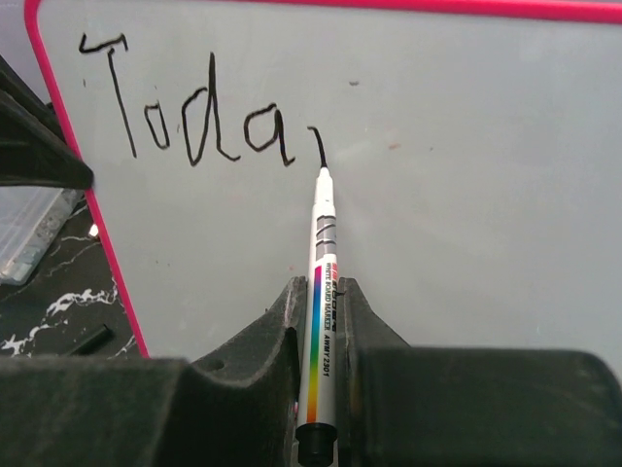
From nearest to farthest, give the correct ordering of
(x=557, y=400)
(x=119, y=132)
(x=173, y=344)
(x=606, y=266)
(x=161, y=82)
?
1. (x=557, y=400)
2. (x=606, y=266)
3. (x=161, y=82)
4. (x=119, y=132)
5. (x=173, y=344)

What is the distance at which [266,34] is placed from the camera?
0.585ft

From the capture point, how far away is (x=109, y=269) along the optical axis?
1.458ft

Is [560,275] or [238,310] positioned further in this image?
[238,310]

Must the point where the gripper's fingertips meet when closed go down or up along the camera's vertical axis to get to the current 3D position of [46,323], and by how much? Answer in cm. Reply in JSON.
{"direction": "down", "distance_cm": 6.5}

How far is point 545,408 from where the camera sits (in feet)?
0.10

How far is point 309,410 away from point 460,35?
14.0 centimetres

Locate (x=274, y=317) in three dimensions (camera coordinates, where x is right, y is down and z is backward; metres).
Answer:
(-0.009, 0.020, -0.103)

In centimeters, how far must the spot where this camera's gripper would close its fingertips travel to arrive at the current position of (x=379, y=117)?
8.1

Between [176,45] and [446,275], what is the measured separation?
0.558ft

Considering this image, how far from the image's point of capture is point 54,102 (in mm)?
231

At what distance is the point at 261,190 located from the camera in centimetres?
22.2

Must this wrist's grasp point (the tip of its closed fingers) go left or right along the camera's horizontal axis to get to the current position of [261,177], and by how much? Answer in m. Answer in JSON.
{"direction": "left", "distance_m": 0.029}

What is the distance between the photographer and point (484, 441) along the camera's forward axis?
0.03 m

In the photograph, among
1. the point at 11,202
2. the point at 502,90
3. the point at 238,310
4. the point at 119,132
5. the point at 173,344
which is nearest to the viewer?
the point at 502,90

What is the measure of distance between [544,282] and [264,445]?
0.18 meters

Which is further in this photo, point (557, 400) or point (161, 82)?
point (161, 82)

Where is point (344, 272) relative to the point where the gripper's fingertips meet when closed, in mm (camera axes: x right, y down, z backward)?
(15, 3, -87)

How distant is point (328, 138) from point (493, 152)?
0.240ft

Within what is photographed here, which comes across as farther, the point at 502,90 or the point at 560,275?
the point at 560,275

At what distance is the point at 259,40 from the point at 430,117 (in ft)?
0.26

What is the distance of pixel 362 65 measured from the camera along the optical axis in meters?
0.17

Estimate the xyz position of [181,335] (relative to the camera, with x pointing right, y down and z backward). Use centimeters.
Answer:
(-9.3, 7.4, -31.2)

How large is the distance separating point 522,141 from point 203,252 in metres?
0.18

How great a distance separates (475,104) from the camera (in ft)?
0.54

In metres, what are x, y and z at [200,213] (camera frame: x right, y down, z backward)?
(-0.062, -0.011, -0.244)

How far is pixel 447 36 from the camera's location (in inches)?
6.14
